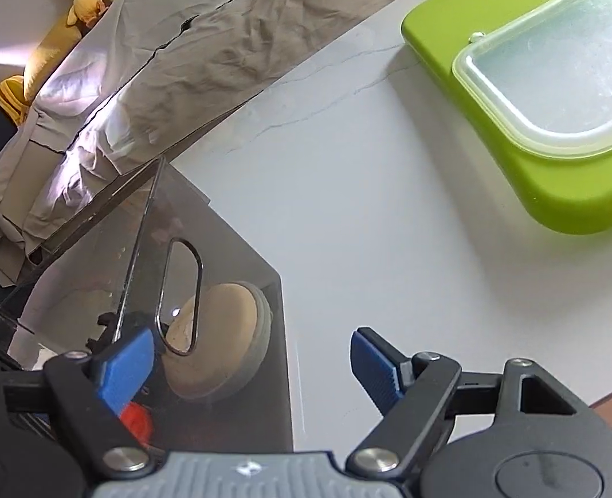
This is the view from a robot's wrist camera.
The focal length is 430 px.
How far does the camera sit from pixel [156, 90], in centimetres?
Around 106.8 centimetres.

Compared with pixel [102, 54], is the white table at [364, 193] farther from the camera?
No.

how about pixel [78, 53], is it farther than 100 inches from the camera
No.

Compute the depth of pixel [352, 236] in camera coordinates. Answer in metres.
Around 0.340 metres.

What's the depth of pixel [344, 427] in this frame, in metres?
Around 0.243 metres.

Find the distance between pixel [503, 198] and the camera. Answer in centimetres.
Around 26.8 centimetres.

